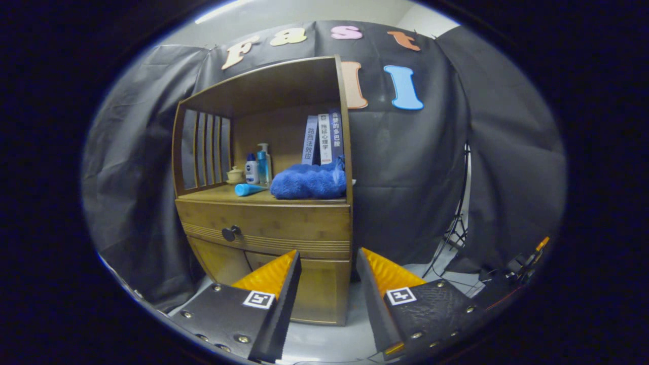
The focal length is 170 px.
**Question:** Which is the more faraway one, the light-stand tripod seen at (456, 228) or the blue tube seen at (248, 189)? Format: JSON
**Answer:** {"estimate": "light-stand tripod"}

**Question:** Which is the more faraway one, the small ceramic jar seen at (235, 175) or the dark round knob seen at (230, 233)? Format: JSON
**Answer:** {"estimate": "small ceramic jar"}

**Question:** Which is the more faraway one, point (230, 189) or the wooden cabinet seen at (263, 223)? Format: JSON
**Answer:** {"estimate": "point (230, 189)"}

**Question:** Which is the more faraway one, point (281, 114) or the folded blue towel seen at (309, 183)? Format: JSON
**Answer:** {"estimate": "point (281, 114)"}

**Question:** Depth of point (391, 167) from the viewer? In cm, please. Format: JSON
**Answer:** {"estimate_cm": 70.5}

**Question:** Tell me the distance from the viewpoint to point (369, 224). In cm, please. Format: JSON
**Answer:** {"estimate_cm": 77.7}

